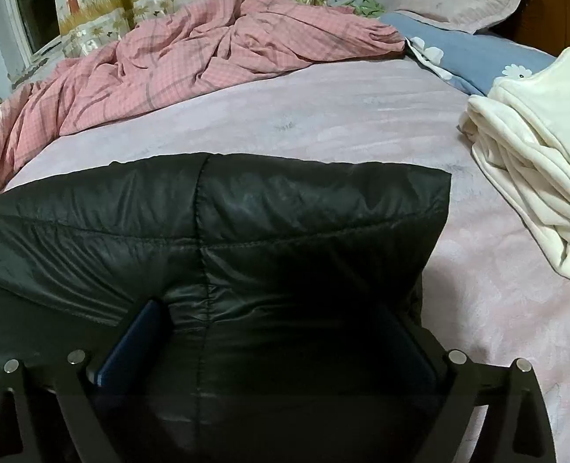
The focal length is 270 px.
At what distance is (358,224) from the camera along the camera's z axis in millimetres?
93

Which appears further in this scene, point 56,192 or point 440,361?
point 56,192

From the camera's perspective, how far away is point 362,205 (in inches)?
3.65

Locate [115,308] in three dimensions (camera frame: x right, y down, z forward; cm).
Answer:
(-8.9, 4.2, 11.7)

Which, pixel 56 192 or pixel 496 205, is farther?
pixel 496 205

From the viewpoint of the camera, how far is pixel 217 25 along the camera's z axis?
50.3 cm

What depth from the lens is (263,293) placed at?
0.108 metres

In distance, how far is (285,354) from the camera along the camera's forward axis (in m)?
0.108

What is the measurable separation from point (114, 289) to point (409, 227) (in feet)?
0.444

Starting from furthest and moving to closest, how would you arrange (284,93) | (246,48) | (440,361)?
(246,48) > (284,93) > (440,361)

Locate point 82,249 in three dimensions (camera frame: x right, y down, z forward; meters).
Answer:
(-0.101, 0.010, 0.107)

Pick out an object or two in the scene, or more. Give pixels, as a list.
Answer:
- blue flowered pillow [478, 51]
- folded cream garment [544, 157]

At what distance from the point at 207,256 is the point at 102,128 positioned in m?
0.509

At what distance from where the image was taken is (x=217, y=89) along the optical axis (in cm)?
39.5

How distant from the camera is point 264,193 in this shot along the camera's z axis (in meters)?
0.096

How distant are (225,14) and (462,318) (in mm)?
758

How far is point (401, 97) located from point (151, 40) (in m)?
0.607

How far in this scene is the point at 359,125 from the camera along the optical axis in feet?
0.873
